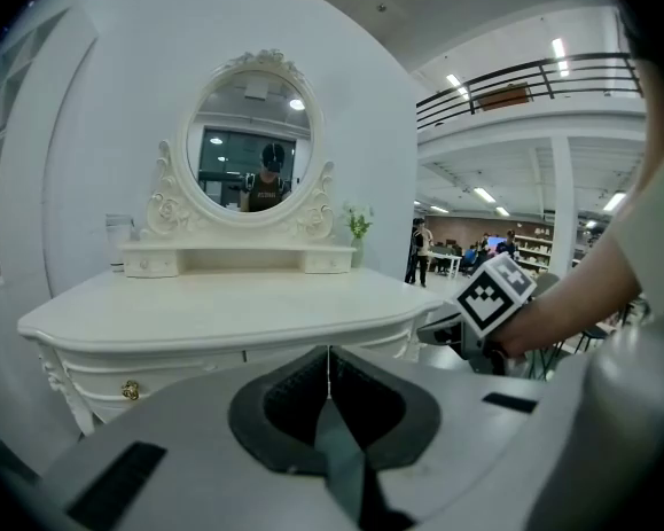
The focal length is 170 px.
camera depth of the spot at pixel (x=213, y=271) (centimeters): 47.2
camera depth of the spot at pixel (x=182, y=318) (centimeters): 22.2
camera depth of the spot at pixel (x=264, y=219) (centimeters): 55.1
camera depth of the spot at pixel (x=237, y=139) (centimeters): 47.5
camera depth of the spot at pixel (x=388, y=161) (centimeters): 77.4
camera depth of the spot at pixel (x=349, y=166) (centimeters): 67.3
